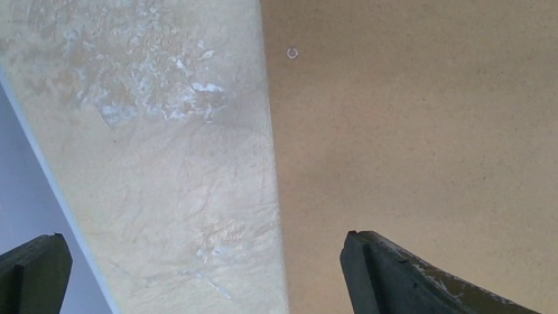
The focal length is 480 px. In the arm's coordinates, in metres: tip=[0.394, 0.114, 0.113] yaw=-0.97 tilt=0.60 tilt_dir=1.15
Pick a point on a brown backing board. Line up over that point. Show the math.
Brown backing board: pixel (485, 11)
Spot straight below the gripper: (283, 153)
Gap right in the picture: about 0.079 m
Gap up in the picture: about 0.067 m
Picture right, in the arm's axes = (cos(yaw), sin(yaw)) = (cos(-0.97), sin(-0.97)) = (0.565, -0.825)
Picture up, in the arm's axes = (-sin(yaw), cos(yaw)) = (0.825, 0.565)
Move = gap right * picture right + gap up * picture up = 0.079 * (0.565, -0.825) + 0.067 * (0.825, 0.565) = (0.100, -0.027) m
New position = tip + move = (0.394, 0.114) + (0.100, -0.027) = (0.494, 0.087) m
Distance to move = sqrt(0.100^2 + (-0.027)^2) = 0.104 m
Lined up before moving (within 0.02 m)? 0.104 >= 0.02, so no
